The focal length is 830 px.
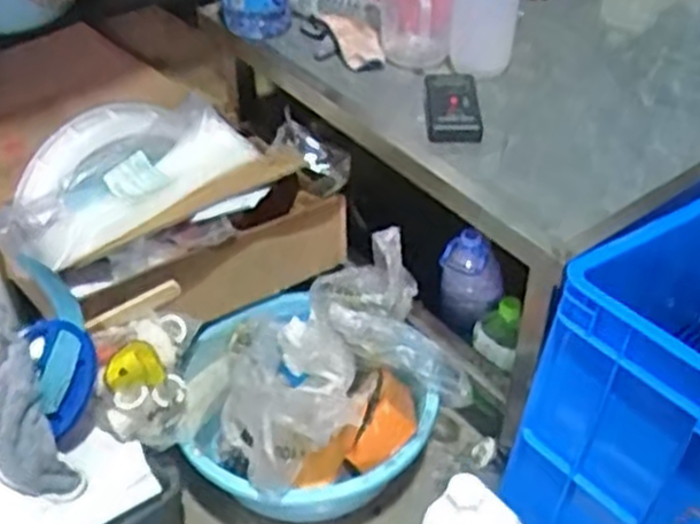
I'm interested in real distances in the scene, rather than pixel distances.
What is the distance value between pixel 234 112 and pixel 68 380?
56.8cm

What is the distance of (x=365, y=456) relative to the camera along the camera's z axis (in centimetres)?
106.5

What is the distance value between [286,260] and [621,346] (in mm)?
573

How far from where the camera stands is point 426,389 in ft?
3.778

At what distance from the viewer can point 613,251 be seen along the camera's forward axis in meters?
0.895

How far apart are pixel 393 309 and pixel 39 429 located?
482 millimetres

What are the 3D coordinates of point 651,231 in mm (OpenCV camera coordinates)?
(342, -35, 935)

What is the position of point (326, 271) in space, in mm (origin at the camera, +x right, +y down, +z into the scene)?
(-34, 13, 1213)

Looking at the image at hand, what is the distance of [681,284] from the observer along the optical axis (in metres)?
1.158

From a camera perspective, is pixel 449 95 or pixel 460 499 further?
pixel 449 95

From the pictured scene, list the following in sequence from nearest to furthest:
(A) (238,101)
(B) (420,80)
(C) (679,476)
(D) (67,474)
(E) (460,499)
(C) (679,476) → (E) (460,499) → (D) (67,474) → (B) (420,80) → (A) (238,101)

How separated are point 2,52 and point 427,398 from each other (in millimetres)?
1010

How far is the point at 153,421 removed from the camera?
3.517 feet

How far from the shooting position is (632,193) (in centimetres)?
101.2

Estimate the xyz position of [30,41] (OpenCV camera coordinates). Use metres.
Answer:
(-0.591, -0.408, 1.563)

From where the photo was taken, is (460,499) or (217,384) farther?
(217,384)

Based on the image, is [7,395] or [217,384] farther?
[217,384]

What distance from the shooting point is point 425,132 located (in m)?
1.088

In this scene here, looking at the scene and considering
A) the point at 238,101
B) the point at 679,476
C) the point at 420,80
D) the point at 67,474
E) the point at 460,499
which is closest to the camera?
the point at 679,476

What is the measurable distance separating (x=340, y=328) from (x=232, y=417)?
0.614ft

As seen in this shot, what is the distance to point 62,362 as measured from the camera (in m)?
1.059

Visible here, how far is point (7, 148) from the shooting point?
1374mm

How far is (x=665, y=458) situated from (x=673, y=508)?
0.049m
